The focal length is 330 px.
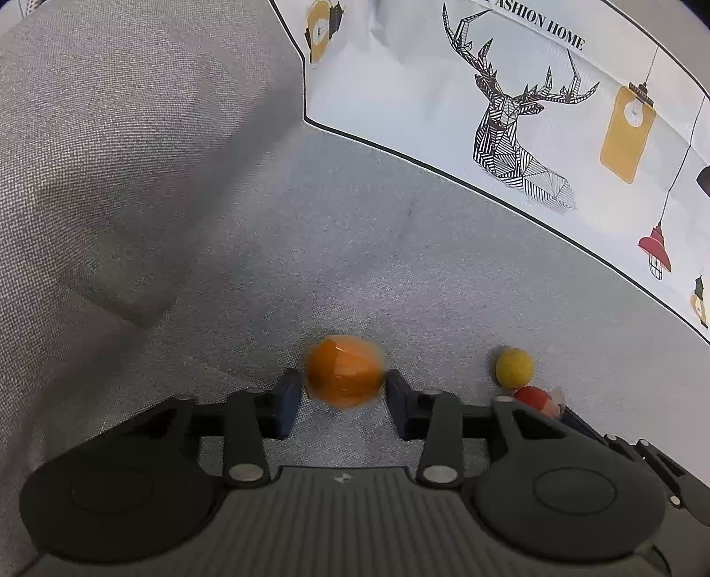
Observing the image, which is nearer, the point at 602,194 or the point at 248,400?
the point at 248,400

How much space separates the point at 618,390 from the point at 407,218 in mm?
239

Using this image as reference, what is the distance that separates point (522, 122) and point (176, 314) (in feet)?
1.17

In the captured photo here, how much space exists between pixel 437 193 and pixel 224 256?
0.556 ft

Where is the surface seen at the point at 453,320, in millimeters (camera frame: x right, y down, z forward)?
(71, 16, 210)

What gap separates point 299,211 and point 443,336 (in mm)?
127

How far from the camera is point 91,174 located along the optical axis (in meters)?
0.09

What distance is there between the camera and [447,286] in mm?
219

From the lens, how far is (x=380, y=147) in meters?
0.26

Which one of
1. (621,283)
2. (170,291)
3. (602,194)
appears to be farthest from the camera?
(602,194)

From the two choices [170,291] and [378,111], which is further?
[378,111]

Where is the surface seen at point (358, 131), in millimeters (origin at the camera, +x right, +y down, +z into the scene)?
(11, -142, 260)

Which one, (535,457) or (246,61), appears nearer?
(535,457)

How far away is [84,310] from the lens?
10.4 cm

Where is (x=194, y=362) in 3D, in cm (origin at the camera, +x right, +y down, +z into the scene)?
(-8.7, 3.8, 17.4)

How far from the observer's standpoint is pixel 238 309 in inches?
7.49

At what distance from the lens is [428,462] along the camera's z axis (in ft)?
0.21

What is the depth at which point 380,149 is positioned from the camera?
258mm

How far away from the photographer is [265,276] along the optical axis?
20.0 centimetres

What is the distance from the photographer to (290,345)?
0.19 meters

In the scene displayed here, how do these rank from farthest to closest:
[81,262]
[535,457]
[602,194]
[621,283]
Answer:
[602,194], [621,283], [81,262], [535,457]

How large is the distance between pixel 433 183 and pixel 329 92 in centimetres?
12.5

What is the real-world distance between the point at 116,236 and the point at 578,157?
0.41 metres
